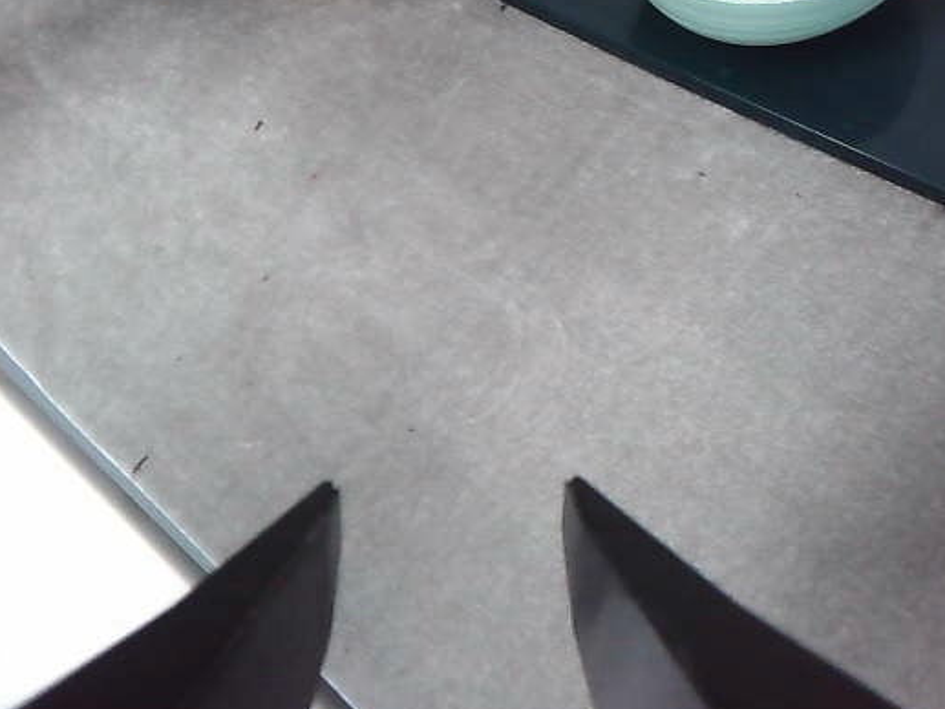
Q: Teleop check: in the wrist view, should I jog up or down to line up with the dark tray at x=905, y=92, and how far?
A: 3.8 centimeters up in the wrist view.
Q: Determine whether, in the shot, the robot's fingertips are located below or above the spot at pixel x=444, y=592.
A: In the shot, the robot's fingertips are above the spot at pixel x=444, y=592.
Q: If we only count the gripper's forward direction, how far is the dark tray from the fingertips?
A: Estimated 19.3 centimeters.
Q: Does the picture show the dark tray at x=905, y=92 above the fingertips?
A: Yes.
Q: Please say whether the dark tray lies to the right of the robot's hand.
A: yes
